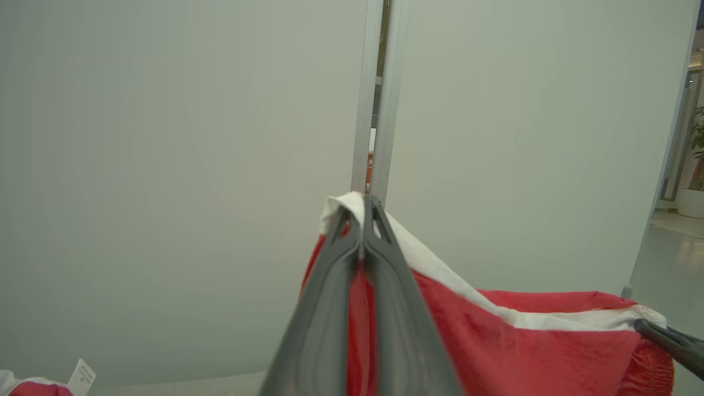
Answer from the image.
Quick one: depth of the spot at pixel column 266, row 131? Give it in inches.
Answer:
That's 19.5 in.
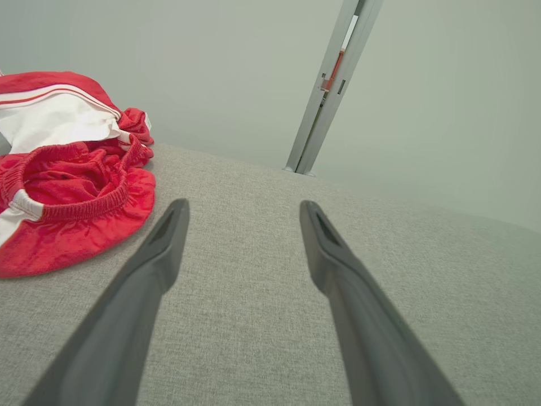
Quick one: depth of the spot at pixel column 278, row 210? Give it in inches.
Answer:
That's 14.1 in.
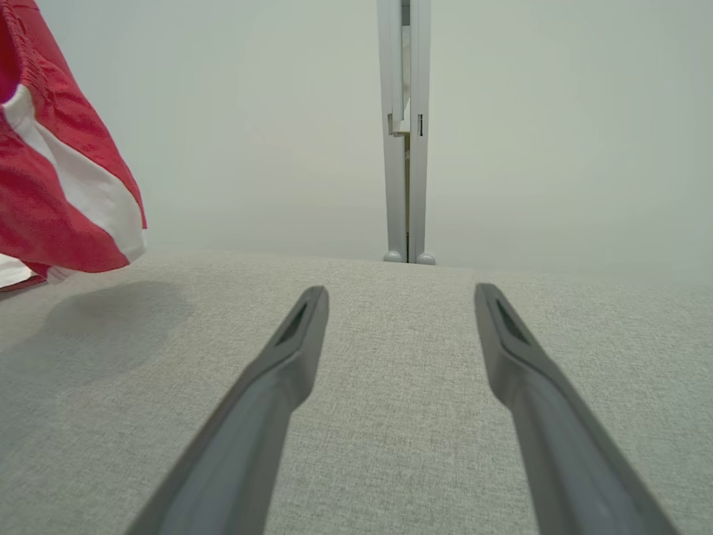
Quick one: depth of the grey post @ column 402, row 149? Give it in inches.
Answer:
That's 25.8 in.
